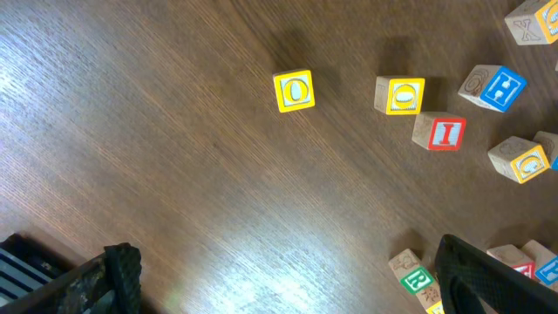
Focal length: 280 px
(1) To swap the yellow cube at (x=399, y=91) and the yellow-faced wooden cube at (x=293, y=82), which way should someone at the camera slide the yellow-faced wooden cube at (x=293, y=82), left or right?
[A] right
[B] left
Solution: A
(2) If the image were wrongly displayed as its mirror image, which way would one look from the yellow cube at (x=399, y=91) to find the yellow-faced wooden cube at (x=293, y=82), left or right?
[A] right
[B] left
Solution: A
